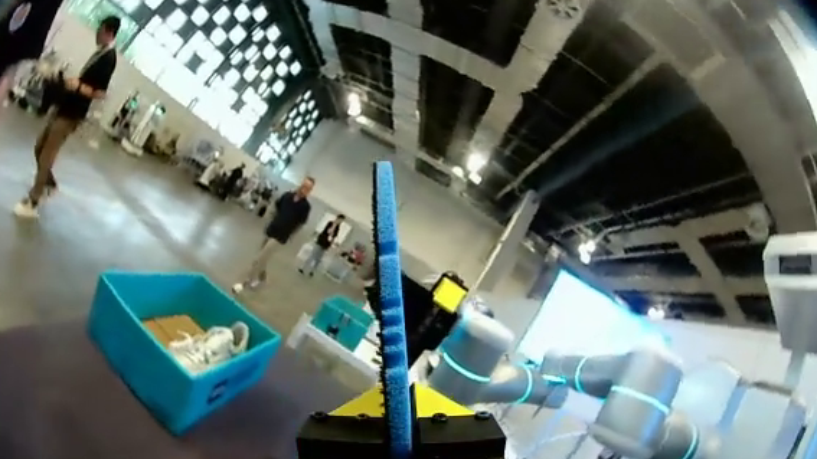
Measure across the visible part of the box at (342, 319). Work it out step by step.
Actual size: about 27.3 cm
Endpoints: (322, 306), (365, 335)
Size in the image = sqrt((365 - 322)^2 + (335 - 306)^2) = 52 px
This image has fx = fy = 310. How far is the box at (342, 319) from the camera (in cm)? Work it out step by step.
Distance = focal length * actual size / size in the image = 310 * 27.3 / 52 = 162.8 cm
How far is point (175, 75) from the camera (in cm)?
454.3
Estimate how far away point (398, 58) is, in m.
5.790
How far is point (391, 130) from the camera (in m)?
8.351
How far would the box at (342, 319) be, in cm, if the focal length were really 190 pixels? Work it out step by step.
Distance = focal length * actual size / size in the image = 190 * 27.3 / 52 = 99.8 cm
